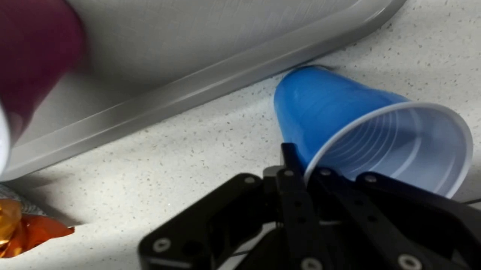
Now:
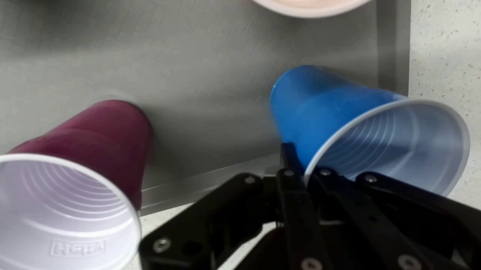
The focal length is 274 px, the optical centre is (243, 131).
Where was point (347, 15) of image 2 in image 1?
out of view
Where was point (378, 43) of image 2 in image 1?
out of view
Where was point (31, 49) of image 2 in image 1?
out of view
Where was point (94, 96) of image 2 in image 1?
out of view
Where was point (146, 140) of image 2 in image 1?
[67, 29]
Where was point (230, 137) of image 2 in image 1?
[189, 27]
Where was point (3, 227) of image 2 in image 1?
out of view
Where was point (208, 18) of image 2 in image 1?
out of view
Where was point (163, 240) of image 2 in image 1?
on the gripper
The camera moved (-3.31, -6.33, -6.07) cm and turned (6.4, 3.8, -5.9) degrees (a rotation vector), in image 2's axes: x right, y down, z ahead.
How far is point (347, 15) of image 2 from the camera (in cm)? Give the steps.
In image 1: out of view, so can't triangulate
Depth by eye: about 22.9 cm
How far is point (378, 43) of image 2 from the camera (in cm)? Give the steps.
In image 1: out of view, so can't triangulate
Depth by eye: about 24.2 cm
